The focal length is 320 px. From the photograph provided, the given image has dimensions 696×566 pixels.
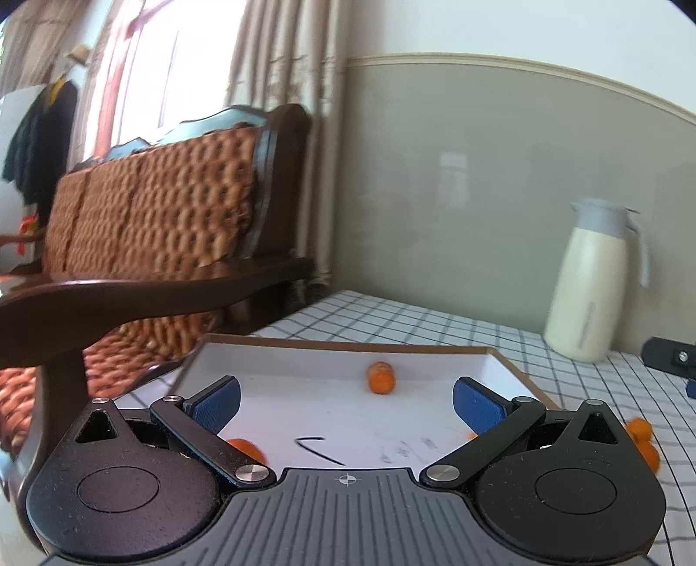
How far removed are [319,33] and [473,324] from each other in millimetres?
747

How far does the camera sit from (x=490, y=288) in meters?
0.614

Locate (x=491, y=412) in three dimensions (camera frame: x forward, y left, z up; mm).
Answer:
(100, -50, -39)

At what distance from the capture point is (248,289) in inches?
20.07

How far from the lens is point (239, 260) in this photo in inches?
22.44

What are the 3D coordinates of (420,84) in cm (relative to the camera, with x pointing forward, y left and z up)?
(57.9, -16.1, 47.2)

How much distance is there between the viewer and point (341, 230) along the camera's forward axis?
2.400ft

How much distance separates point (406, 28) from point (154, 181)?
2.479 feet

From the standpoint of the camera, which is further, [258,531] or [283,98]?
[283,98]

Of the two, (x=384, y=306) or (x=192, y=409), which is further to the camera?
(x=384, y=306)

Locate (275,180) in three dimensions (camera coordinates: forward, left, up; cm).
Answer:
(59.4, 14.1, 23.6)

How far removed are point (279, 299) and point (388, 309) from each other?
221 millimetres

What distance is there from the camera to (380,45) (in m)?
0.607

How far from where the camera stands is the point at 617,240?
381 mm

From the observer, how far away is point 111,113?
48.01 inches

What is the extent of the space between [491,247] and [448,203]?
12.6 cm

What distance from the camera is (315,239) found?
71.5cm

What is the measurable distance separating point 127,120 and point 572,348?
2.035 m

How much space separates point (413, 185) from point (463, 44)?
37.9cm

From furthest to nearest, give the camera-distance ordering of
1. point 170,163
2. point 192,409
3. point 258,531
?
point 170,163
point 192,409
point 258,531

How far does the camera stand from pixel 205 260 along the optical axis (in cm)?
59.6

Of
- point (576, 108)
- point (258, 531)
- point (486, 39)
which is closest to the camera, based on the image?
point (258, 531)

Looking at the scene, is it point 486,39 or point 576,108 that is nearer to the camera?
point 576,108
